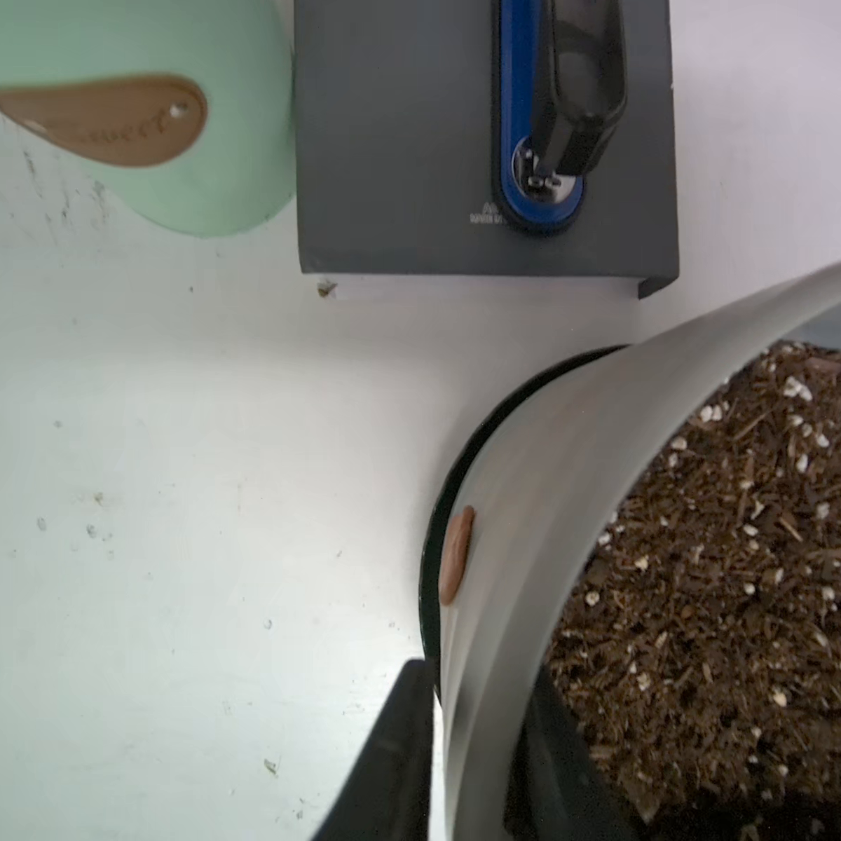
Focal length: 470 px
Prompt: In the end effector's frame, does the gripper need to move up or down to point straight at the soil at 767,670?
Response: It's down in the gripper's frame.

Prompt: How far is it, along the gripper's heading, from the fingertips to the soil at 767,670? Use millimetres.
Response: Looks like 34 mm.

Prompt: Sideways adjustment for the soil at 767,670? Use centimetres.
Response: Probably 9.0 cm right.

